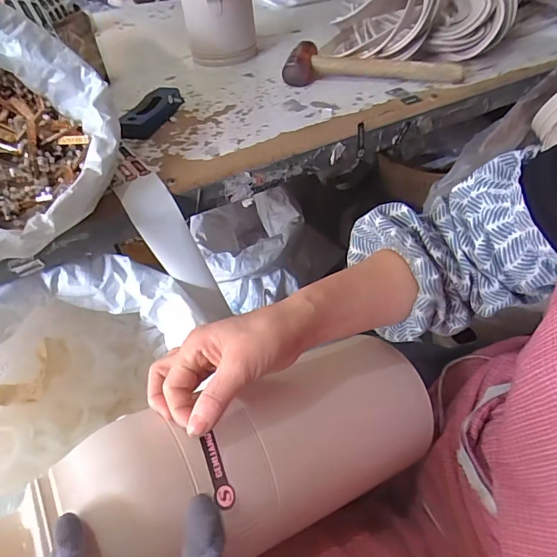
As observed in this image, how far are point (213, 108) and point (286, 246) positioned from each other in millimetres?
473

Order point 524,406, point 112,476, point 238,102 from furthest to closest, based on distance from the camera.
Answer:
point 238,102 > point 524,406 > point 112,476

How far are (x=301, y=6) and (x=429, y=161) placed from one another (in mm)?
600

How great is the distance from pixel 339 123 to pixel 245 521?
0.549m

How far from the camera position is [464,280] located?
34.8 cm

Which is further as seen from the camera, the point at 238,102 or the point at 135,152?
the point at 238,102

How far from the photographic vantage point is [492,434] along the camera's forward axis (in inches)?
14.77

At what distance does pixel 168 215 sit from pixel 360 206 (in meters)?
1.252

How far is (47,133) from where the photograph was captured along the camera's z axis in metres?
0.541

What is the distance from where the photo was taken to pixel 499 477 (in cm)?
32.8

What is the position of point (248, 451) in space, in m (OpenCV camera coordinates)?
(-0.021, 0.121, 0.298)

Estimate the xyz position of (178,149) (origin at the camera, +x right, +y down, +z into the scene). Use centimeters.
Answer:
(-14.5, -18.8, 61.9)

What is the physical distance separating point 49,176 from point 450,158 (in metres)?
1.194

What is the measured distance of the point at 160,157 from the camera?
0.603 metres

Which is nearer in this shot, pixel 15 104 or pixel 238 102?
pixel 15 104

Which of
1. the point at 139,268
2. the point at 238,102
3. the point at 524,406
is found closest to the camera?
the point at 524,406

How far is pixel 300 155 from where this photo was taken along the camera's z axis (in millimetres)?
607

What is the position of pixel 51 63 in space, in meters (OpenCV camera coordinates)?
(-0.280, -0.265, 0.526)

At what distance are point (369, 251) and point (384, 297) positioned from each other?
0.068 meters

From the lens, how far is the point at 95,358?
2.053ft

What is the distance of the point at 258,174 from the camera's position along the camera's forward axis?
1.929 ft

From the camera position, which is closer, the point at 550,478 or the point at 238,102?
the point at 550,478

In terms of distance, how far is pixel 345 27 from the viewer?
2.754ft
